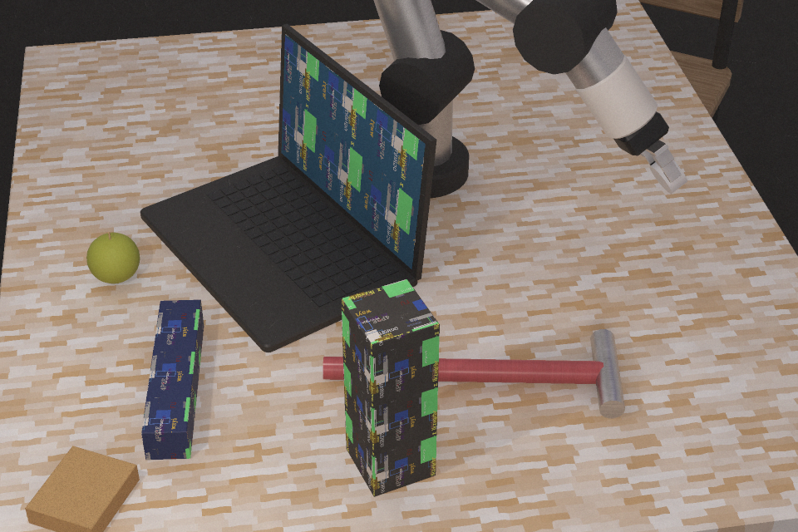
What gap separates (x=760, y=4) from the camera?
12.174ft

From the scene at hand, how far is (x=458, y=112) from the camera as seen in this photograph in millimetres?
1857

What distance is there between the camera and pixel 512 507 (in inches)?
51.64

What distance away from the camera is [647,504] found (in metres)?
1.31

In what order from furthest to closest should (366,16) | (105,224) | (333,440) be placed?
1. (366,16)
2. (105,224)
3. (333,440)

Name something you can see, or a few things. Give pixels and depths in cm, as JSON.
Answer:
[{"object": "box", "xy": [391, 386], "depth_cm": 123.4}]

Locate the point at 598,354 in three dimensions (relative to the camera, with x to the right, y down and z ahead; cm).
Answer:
(21.6, 9.6, 144.5)

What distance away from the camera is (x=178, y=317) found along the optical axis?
57.76 inches

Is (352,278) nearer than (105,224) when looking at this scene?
Yes

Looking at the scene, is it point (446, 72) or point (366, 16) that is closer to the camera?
point (446, 72)

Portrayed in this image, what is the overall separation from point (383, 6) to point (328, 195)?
248mm

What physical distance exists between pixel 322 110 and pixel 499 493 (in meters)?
0.55

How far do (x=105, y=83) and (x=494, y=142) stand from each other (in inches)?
22.33

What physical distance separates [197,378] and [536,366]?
1.193ft

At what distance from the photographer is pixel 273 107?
1867 millimetres

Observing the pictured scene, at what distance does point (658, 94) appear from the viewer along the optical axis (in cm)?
189.4

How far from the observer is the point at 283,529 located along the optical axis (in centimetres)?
129.0

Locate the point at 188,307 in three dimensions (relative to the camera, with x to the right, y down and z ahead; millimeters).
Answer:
(-233, 45, 1480)
